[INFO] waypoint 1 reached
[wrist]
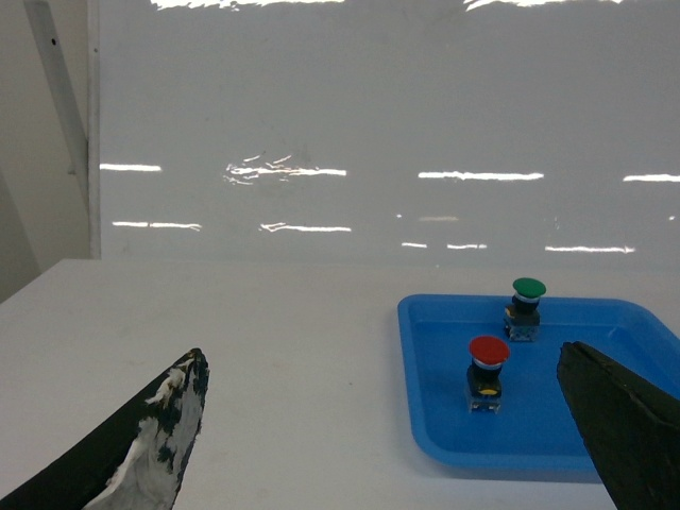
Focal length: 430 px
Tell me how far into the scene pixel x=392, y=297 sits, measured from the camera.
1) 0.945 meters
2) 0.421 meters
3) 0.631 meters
3
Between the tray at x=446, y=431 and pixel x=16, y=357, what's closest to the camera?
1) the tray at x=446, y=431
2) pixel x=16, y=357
1
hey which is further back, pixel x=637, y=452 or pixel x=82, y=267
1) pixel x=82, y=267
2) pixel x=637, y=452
1
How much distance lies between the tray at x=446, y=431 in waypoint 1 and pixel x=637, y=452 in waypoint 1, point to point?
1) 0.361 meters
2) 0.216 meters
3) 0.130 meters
1
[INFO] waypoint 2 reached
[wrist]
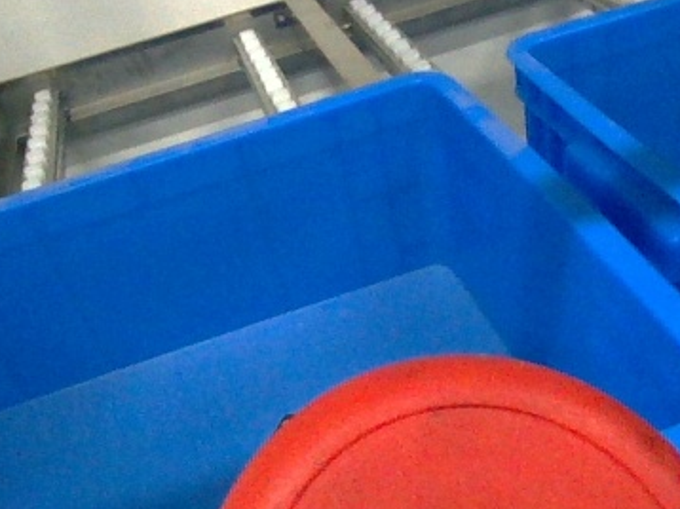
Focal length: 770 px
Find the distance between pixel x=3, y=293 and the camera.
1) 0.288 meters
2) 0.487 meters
2
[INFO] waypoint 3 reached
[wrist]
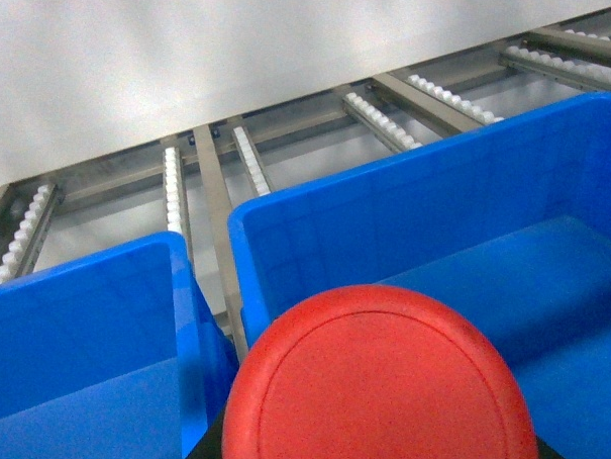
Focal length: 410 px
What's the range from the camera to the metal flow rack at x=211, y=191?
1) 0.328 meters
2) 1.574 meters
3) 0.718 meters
3
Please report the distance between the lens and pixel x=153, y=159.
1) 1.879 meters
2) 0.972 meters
2
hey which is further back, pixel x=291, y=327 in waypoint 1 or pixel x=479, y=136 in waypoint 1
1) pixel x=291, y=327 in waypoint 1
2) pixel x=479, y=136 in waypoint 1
2
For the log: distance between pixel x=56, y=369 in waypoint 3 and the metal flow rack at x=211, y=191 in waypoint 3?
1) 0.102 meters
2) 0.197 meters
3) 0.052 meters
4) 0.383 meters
4
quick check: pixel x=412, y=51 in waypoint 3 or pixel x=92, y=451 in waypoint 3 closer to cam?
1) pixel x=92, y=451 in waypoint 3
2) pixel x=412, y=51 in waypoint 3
1
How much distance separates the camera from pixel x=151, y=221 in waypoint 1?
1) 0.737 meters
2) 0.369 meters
1
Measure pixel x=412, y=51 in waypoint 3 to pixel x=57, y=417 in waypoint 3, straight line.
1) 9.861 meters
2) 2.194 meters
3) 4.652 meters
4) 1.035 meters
4
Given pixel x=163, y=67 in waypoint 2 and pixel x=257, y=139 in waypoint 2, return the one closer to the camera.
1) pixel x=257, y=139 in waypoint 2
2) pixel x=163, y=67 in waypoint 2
1
